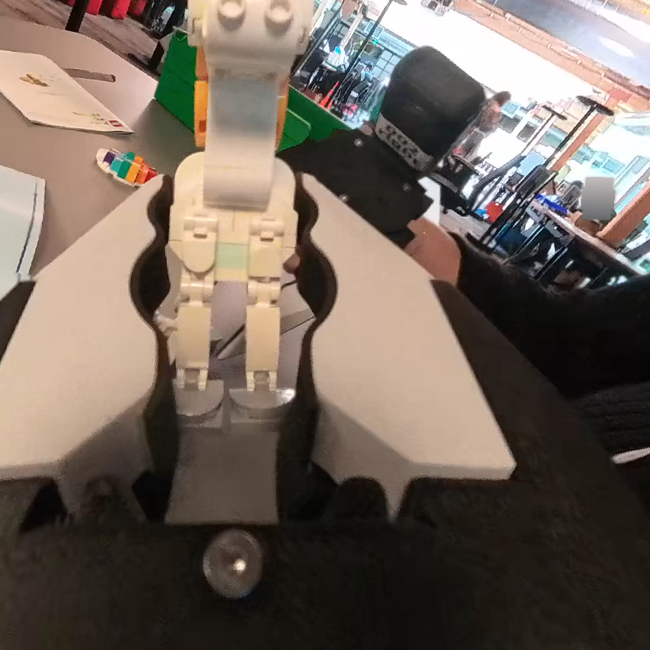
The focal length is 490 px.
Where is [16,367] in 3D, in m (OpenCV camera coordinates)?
(-0.048, 0.006, 0.071)

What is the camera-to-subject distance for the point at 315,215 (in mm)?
116

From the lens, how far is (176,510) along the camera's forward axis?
210mm

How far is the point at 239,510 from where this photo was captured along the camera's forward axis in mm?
231

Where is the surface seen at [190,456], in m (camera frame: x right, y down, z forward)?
(-0.065, 0.057, 0.233)

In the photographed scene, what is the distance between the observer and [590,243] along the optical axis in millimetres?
4409

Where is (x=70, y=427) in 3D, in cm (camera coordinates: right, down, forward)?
(-3.5, 1.4, 6.6)

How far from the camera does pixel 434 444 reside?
0.242ft

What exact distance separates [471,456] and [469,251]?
0.343 m

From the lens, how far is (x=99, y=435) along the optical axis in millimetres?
66

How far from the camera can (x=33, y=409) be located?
0.067m

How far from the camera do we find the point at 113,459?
2.65 inches

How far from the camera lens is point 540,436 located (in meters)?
0.077
